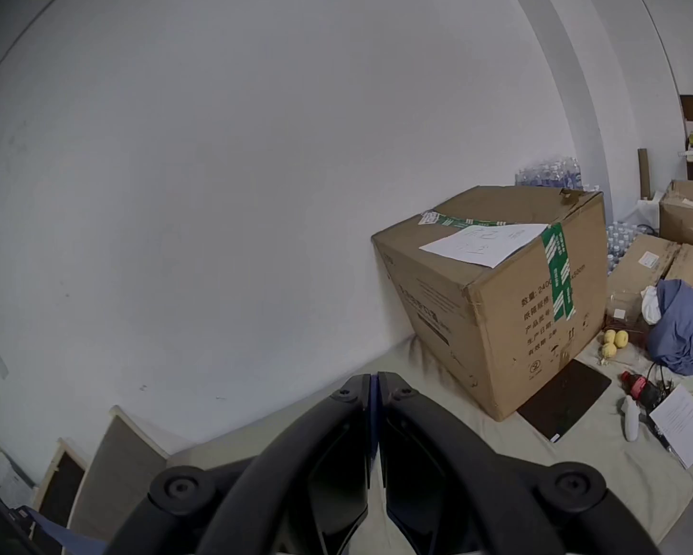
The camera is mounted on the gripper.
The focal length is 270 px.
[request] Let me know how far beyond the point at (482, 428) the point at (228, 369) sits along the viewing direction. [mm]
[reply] 476 millimetres.
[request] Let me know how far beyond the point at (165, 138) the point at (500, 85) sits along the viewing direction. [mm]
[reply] 157 millimetres.
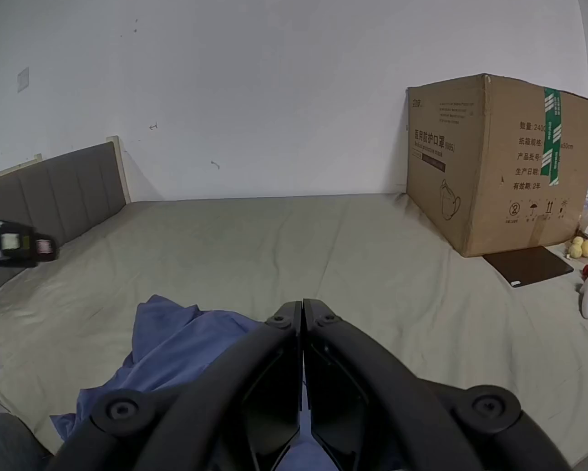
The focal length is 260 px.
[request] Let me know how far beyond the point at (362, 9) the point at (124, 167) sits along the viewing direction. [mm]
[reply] 441 millimetres.
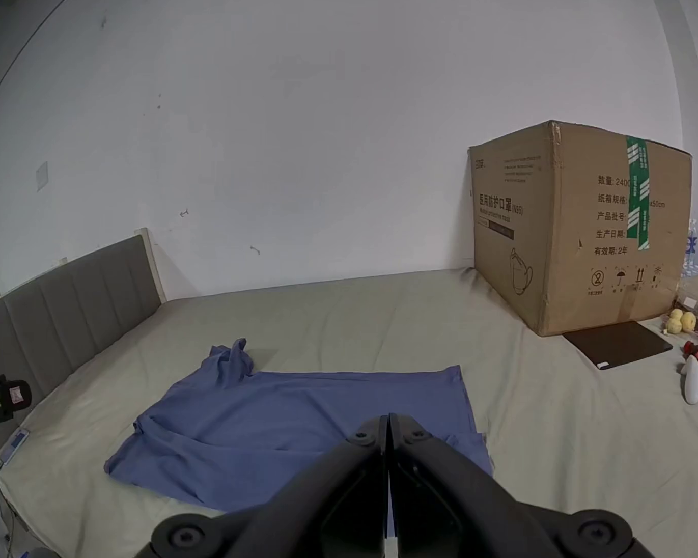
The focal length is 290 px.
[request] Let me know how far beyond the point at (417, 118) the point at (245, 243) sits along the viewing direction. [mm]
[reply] 229 millimetres.
